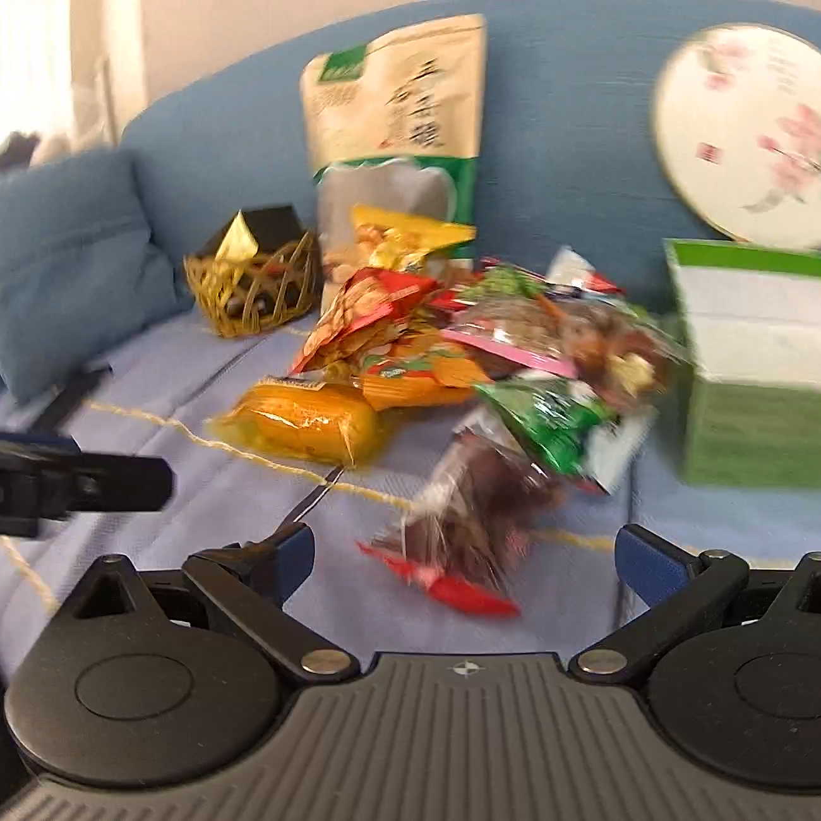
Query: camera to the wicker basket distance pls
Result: 382 mm
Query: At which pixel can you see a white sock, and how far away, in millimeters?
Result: not visible
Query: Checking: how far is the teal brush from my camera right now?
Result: teal brush not visible
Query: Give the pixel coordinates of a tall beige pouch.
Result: (396, 127)
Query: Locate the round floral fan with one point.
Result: (768, 133)
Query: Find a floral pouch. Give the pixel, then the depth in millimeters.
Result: no floral pouch in this image
